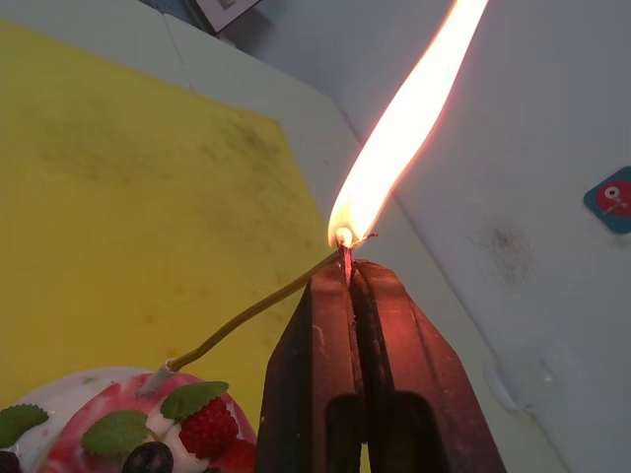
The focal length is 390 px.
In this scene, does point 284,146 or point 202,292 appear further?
point 284,146

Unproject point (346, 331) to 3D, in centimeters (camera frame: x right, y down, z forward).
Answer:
(0.5, 1.7, 6.8)

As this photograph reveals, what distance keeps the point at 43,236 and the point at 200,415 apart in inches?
6.32

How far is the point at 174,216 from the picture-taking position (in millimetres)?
299

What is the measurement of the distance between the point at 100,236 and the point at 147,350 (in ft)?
0.269

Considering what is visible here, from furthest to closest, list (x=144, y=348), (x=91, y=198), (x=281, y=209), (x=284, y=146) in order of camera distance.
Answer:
(x=284, y=146) → (x=281, y=209) → (x=91, y=198) → (x=144, y=348)

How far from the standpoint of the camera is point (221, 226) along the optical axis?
1.073 ft

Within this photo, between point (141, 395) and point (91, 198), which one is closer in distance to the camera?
point (141, 395)

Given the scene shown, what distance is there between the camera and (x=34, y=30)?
0.341m

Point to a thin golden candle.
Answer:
(246, 309)

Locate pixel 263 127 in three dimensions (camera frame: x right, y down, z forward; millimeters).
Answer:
(-67, -136, 490)

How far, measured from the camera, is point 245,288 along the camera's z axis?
0.301 meters

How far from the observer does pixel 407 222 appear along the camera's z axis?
2.147 ft

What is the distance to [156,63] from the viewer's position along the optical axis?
0.446 metres

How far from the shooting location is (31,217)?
223 mm

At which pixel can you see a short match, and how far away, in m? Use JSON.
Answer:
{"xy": [346, 258], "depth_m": 0.094}

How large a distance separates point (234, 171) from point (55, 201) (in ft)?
0.576

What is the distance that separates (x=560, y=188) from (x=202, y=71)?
522 mm

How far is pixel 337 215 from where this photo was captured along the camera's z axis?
100mm
